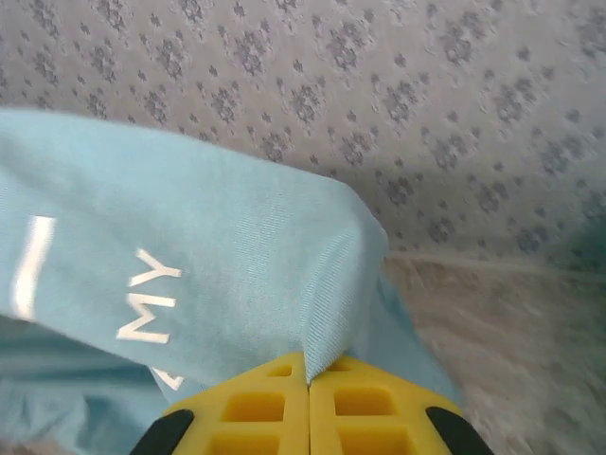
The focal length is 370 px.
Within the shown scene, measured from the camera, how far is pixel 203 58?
1.504 ft

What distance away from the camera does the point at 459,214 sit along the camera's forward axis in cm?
49.8

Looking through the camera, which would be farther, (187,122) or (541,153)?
(187,122)

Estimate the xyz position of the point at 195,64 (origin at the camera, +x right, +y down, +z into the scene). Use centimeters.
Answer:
(-13.8, -20.7, 46.8)

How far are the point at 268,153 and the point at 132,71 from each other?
217mm

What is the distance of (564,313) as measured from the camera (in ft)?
1.45

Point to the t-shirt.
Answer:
[218,275]

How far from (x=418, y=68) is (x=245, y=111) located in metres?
0.23

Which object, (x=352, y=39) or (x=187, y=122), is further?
(x=187, y=122)

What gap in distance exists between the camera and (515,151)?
0.42 meters

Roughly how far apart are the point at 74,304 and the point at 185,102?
17.65 inches

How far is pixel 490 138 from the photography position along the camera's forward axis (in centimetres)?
41.5

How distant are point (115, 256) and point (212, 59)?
15.69 inches

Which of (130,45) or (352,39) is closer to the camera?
(352,39)

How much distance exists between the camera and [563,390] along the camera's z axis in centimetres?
38.1

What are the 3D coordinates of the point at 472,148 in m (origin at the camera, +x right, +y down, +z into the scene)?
(0.197, -0.093, 0.430)

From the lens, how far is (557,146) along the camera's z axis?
1.303 ft

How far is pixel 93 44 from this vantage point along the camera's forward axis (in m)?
0.49
